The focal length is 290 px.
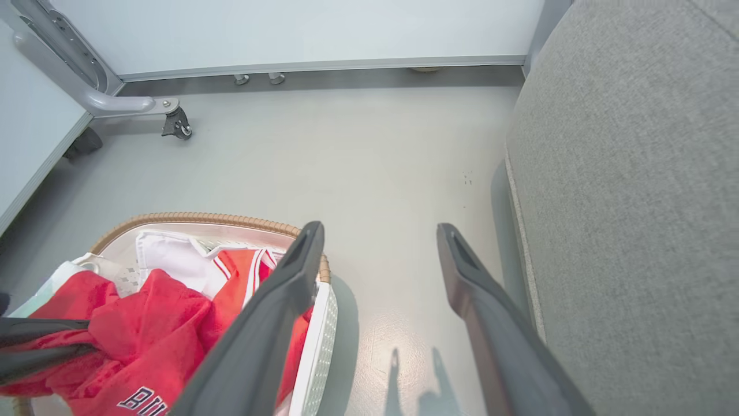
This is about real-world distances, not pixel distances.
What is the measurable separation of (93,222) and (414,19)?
72.6 centimetres

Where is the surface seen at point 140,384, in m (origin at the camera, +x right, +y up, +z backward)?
(-0.167, -0.130, -0.200)

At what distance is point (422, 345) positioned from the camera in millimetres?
365

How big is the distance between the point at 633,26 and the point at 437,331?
354mm

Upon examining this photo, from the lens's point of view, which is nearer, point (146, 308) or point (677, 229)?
point (677, 229)

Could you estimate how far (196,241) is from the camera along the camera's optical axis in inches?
13.98

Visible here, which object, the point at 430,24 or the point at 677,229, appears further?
the point at 430,24

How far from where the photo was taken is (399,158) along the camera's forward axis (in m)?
0.53

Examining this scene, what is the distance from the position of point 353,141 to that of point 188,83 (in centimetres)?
53.0

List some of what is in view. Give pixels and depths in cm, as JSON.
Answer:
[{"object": "caster", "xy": [175, 124], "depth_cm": 59.1}, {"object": "seat", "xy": [634, 174], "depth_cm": 16.1}]

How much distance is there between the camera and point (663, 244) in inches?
5.48

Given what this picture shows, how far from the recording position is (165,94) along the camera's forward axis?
28.79 inches

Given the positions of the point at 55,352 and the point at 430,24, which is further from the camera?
the point at 430,24

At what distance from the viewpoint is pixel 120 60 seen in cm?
63.1

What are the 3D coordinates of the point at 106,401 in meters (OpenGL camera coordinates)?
(-0.187, -0.139, -0.191)

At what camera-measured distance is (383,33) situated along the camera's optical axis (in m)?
0.53

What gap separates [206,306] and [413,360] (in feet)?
0.82

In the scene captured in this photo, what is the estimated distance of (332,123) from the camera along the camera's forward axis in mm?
603
